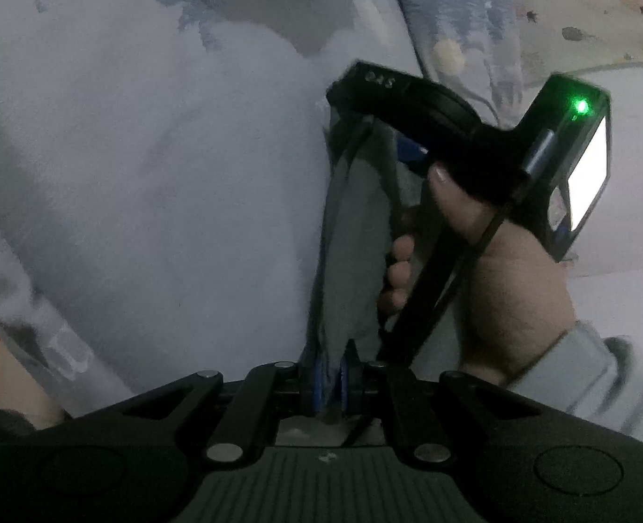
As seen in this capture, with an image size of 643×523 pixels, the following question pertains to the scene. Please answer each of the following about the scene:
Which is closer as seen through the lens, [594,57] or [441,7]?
[441,7]

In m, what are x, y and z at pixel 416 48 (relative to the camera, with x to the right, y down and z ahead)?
(0.189, -0.423, 0.592)

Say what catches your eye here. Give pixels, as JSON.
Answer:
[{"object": "bed", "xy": [131, 181]}]

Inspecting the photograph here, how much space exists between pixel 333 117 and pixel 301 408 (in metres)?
0.179

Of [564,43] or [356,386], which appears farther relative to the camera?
[564,43]

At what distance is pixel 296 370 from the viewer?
108 mm

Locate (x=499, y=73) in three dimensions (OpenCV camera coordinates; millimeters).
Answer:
(476, -501, 761)

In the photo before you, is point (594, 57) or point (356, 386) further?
point (594, 57)

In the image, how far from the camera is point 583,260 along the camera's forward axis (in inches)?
55.51

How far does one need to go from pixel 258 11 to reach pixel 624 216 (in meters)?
1.794

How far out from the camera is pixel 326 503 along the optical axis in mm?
46

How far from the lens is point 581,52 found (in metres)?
0.917

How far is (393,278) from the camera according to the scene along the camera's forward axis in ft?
0.668

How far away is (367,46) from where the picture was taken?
0.998 feet

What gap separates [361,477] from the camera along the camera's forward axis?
52 mm

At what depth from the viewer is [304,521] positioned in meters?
0.042

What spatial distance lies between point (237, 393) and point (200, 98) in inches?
4.18

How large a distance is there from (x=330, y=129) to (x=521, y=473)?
205mm
